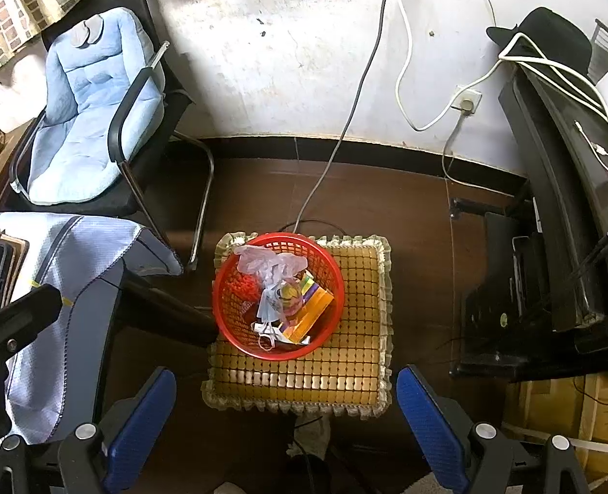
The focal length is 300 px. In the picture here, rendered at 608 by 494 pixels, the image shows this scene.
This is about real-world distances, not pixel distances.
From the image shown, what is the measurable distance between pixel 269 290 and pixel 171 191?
2.906 feet

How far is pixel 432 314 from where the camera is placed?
35.62 inches

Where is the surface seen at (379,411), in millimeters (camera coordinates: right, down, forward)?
(167, 345, 556)

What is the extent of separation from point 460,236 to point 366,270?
55.8 centimetres

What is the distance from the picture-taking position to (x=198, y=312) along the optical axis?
22.39 inches

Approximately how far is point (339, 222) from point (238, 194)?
412 mm

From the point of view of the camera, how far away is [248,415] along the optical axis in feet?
2.659

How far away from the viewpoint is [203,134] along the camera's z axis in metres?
1.122

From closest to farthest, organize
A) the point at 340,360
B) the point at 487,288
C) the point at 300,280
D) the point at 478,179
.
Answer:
the point at 300,280
the point at 340,360
the point at 487,288
the point at 478,179

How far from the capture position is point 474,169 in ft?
3.402

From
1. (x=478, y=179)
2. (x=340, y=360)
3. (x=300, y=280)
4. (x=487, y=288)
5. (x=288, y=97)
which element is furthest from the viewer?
(x=478, y=179)

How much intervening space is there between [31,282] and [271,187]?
3.338 ft

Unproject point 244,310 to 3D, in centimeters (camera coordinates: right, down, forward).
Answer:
(-11.1, 11.8, 54.1)

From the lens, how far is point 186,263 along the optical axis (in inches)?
40.61

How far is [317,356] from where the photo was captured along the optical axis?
60.7 cm

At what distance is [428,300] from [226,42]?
3.398 feet

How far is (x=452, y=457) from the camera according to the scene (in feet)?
0.199

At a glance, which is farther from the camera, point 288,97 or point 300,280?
point 288,97

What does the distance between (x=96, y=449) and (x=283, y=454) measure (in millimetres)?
900

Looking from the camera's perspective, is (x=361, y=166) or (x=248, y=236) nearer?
(x=248, y=236)

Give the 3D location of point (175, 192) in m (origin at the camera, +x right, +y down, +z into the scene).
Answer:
(-0.535, -0.242, 1.174)

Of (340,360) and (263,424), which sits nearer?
(340,360)

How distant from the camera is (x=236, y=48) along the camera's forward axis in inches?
29.60
